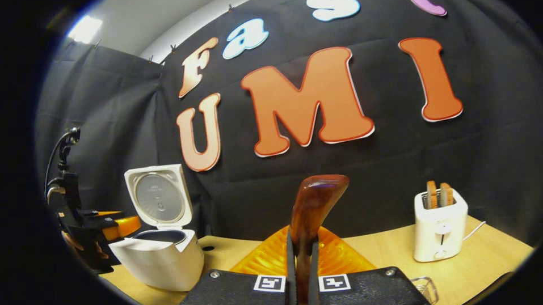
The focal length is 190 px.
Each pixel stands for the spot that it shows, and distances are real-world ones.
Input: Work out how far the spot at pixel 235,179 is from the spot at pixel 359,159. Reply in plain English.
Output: 409mm
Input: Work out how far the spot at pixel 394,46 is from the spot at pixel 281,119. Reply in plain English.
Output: 439mm
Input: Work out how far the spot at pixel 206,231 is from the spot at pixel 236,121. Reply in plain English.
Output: 640mm
